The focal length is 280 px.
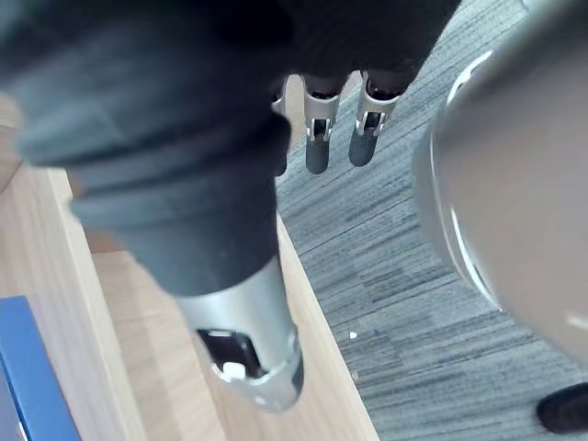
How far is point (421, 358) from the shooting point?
56.1 cm

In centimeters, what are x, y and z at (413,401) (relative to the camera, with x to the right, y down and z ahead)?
(26.4, 34.8, 56.9)

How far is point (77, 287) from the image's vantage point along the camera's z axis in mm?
285

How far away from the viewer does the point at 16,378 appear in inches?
11.41

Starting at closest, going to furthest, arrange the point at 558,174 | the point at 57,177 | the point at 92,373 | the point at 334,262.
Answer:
the point at 558,174
the point at 92,373
the point at 57,177
the point at 334,262

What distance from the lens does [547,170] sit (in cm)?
9.0

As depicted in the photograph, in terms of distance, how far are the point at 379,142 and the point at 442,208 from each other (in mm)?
488

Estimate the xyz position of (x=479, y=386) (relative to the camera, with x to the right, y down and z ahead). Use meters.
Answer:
(0.362, 0.290, 0.516)

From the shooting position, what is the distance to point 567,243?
94 millimetres

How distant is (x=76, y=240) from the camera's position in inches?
11.82

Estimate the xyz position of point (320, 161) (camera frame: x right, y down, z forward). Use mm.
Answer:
(23, -45, 179)

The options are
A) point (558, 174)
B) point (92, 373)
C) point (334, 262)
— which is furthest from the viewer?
point (334, 262)

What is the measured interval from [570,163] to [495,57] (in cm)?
5.2

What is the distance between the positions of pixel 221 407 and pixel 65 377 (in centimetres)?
52.2

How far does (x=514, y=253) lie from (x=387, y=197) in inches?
19.27

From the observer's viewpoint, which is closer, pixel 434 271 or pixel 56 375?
pixel 56 375

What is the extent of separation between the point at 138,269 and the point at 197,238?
2.517 ft

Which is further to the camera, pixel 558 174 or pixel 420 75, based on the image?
pixel 420 75

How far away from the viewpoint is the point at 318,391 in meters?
0.605

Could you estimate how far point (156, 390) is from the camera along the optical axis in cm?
62.2

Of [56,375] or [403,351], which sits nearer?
[56,375]

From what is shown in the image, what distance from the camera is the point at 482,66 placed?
0.372 feet

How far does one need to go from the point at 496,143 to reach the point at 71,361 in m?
0.394
